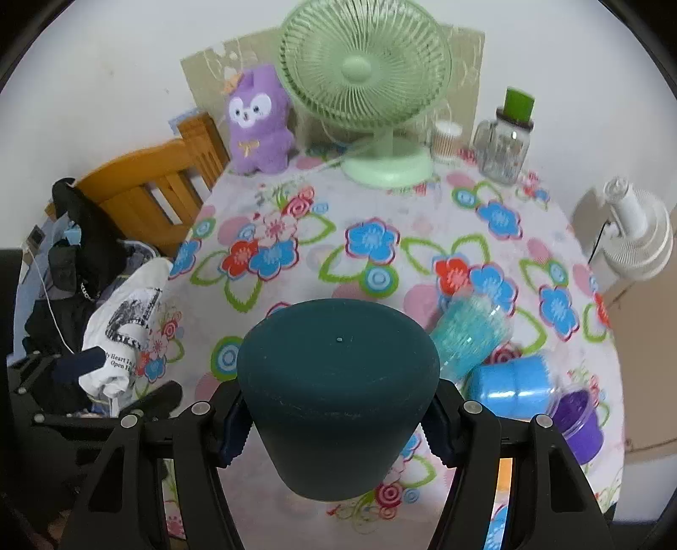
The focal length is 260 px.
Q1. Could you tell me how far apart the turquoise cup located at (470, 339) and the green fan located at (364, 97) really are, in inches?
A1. 11 in.

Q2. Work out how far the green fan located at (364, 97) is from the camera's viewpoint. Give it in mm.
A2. 251 mm.

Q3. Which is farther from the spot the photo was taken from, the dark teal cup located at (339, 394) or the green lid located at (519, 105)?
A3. The green lid.

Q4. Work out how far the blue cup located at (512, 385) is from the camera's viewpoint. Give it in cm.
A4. 18 cm.

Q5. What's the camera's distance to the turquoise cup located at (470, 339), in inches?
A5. 8 in.

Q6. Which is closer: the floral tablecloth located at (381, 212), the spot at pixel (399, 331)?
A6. The spot at pixel (399, 331).

